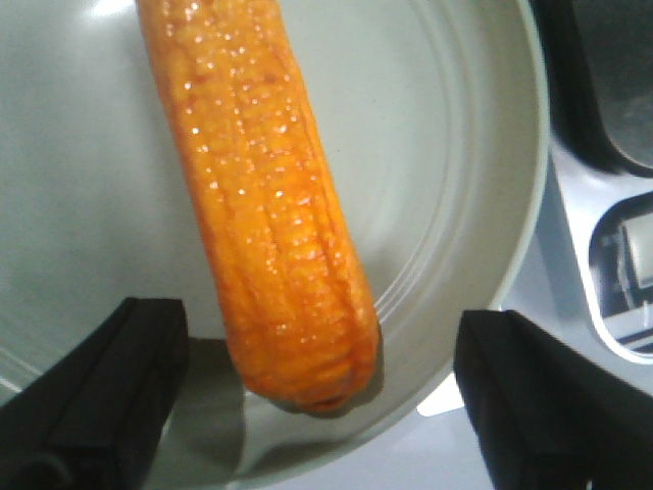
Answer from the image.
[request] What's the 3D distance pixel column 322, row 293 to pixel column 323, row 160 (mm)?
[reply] 32 millimeters
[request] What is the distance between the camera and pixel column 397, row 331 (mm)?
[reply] 150 millimeters
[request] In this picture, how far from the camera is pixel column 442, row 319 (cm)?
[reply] 14.5 centimeters
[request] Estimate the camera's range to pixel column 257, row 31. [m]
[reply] 0.118 meters
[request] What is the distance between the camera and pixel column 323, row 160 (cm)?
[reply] 12.3 centimeters
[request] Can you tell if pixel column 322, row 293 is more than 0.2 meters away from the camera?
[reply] No
